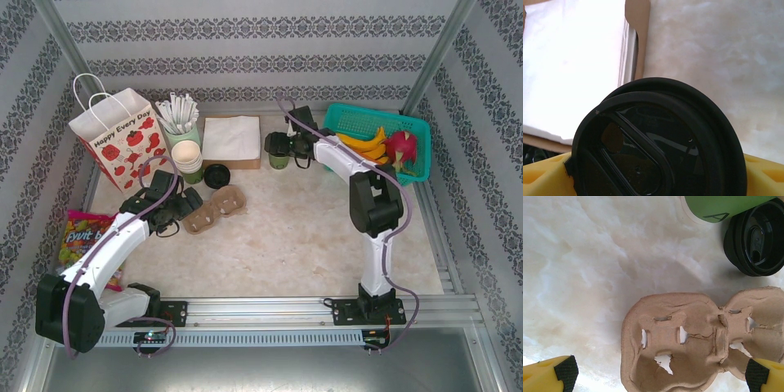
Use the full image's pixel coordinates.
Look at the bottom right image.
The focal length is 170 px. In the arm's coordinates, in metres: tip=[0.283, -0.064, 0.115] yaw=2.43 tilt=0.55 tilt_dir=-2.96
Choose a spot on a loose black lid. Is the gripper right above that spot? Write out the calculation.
Loose black lid: at (757, 238)
Going straight down, the gripper lands at: (636, 339)
Offset right in the picture ≈ 0.159 m
Offset up in the picture ≈ 0.112 m
Picture right, in the arm's axes = (cos(yaw), sin(yaw)) = (cos(2.43), sin(2.43)) = (-0.757, 0.653)
Picture up, in the arm's axes = (-sin(yaw), cos(yaw)) = (-0.653, -0.757)
Move = offset right × picture right + offset up × picture up = 0.159 × (-0.757, 0.653) + 0.112 × (-0.653, -0.757) = (-0.193, 0.019) m
New position = tip + move = (0.283, -0.064) + (-0.193, 0.019) = (0.090, -0.045) m
Distance to move = √((-0.193)² + 0.019²) = 0.194 m
Lined up (within 0.02 m)? 0.194 ≥ 0.02, so no
